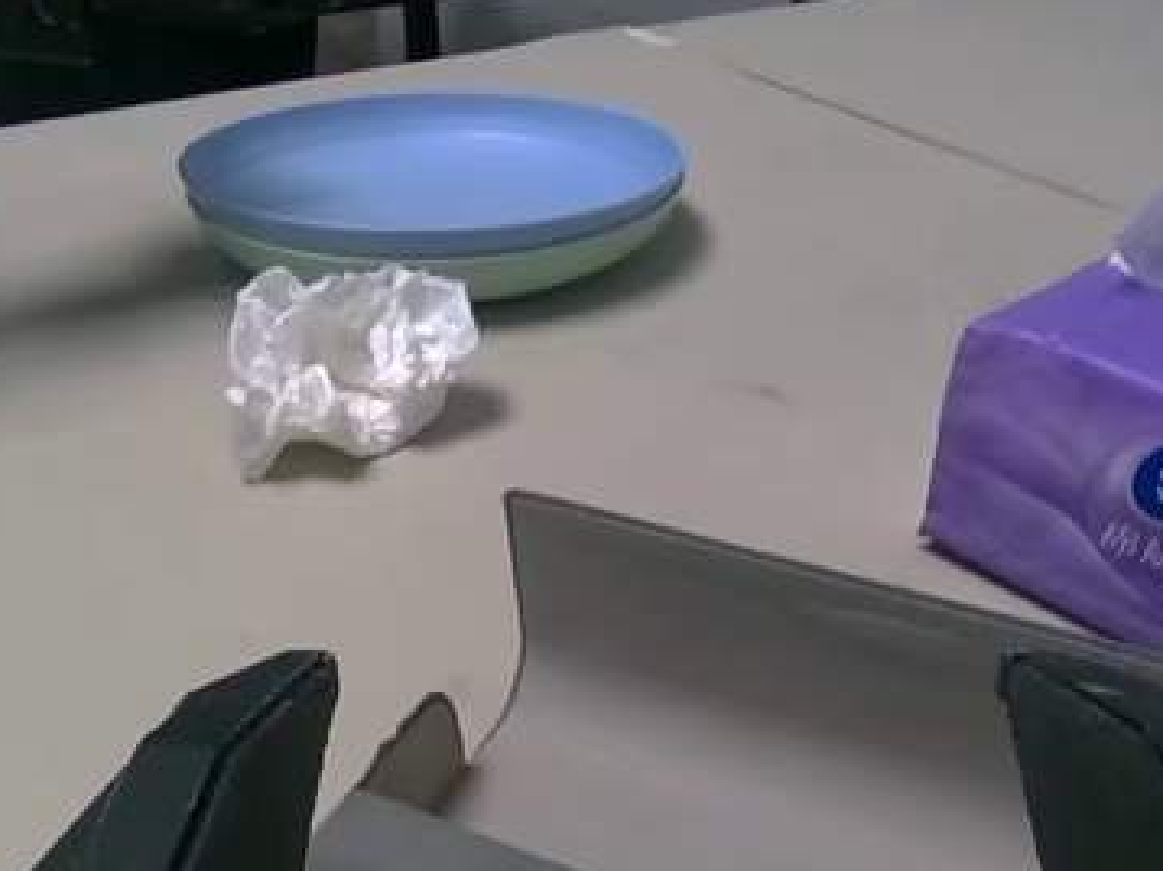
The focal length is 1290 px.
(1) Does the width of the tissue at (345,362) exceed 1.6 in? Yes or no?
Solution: Yes
